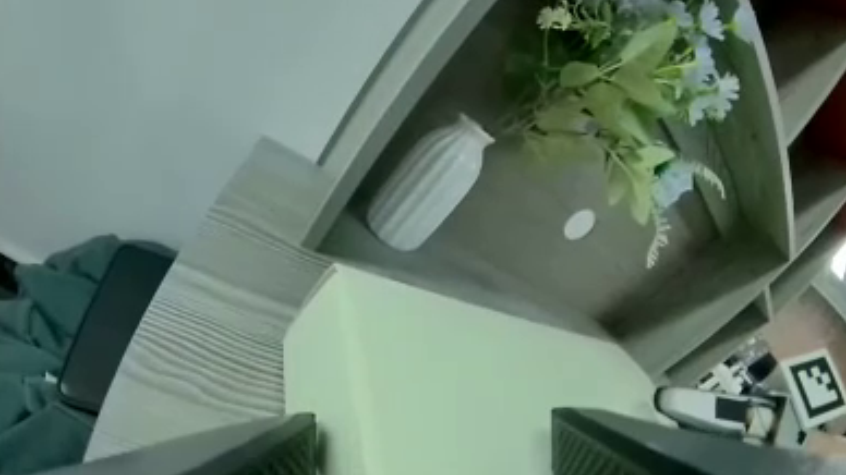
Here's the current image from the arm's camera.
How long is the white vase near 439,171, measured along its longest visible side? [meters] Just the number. 0.126
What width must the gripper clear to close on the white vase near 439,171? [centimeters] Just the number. 6.1
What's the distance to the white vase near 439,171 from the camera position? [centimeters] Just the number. 25.8
